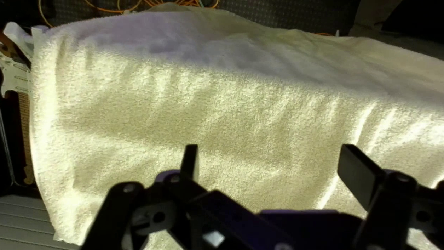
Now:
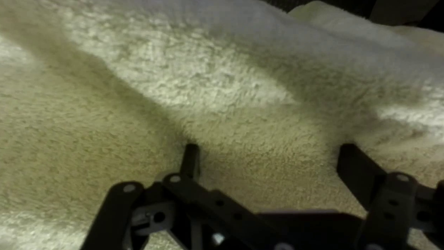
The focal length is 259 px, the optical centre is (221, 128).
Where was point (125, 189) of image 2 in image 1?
on the gripper
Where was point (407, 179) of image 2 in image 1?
on the gripper
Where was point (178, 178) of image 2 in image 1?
on the gripper
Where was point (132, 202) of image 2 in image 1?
on the gripper
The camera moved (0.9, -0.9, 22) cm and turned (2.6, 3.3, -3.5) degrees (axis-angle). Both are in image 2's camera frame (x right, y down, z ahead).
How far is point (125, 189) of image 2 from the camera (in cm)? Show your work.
Same point in image 1: it moves with the camera, so can't triangulate
Estimated depth ≈ 10.5 cm
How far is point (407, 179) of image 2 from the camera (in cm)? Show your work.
Same point in image 1: it moves with the camera, so can't triangulate
Estimated depth ≈ 11.4 cm
